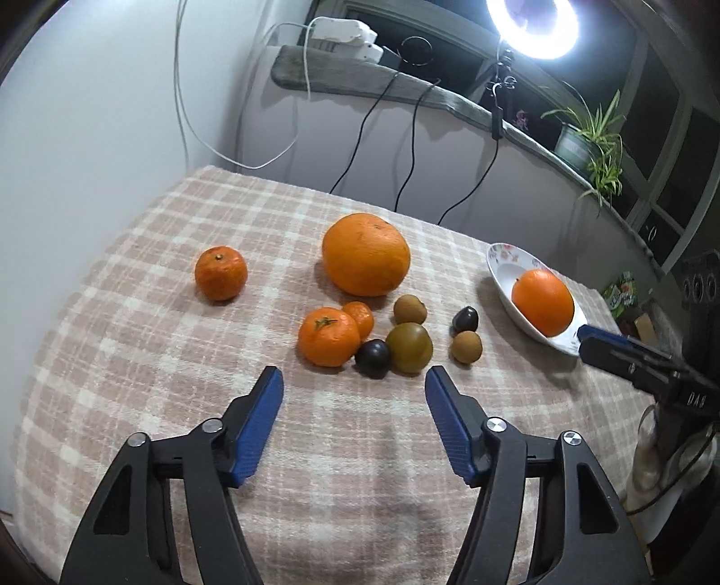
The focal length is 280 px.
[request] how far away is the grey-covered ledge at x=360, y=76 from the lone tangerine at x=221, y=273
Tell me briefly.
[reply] About 41.6 cm.
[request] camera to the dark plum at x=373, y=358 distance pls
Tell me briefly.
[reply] Its depth is about 17.1 cm.
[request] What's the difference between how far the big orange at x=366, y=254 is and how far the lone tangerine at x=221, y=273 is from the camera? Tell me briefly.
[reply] It's 2.6 cm farther away.
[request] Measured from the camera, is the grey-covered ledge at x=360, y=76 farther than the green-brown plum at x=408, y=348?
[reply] yes
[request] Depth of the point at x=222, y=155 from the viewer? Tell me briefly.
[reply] Roughly 39.9 cm from the viewpoint.
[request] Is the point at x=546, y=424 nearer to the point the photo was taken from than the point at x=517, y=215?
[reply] yes
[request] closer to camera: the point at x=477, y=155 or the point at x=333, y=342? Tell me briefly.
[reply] That would be the point at x=333, y=342.
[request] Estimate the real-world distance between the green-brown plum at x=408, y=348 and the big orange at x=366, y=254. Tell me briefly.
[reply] I get 7.2 cm.
